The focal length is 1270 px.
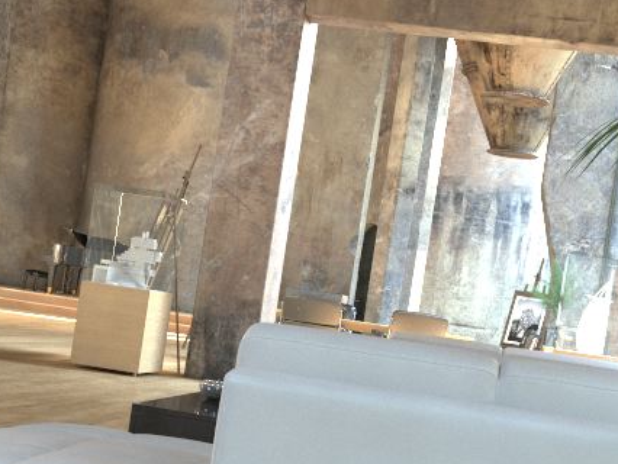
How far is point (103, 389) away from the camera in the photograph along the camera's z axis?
879cm

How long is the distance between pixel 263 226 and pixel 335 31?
7738 millimetres

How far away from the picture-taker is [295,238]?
60.0 ft

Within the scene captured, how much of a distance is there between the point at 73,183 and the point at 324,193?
34.0ft

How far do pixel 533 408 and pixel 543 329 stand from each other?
52.9ft

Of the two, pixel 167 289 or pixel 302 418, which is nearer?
pixel 302 418

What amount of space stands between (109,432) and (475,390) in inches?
46.0

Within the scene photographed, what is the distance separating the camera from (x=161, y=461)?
9.32ft

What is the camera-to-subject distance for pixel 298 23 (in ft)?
37.3

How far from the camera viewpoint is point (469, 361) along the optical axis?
8.21ft

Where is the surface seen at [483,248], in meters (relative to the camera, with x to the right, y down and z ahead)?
(3.32, 0.33, 24.35)

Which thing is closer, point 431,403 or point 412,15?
point 431,403

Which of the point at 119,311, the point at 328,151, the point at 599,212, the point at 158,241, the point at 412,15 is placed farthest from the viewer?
the point at 158,241

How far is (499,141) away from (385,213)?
12.0 ft

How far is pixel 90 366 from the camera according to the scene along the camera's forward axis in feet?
35.8

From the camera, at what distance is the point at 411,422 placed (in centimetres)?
238

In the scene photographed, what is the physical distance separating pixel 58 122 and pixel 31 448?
24683 mm

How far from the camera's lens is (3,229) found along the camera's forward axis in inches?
1032

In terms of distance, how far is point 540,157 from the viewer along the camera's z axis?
24.6m

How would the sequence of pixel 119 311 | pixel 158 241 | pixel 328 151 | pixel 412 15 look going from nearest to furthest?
pixel 119 311 → pixel 412 15 → pixel 328 151 → pixel 158 241

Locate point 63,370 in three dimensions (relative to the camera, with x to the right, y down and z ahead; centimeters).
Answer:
(-194, 109, 996)

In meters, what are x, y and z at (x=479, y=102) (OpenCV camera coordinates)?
(2.68, -2.03, 20.35)

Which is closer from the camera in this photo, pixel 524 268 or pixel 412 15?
pixel 412 15
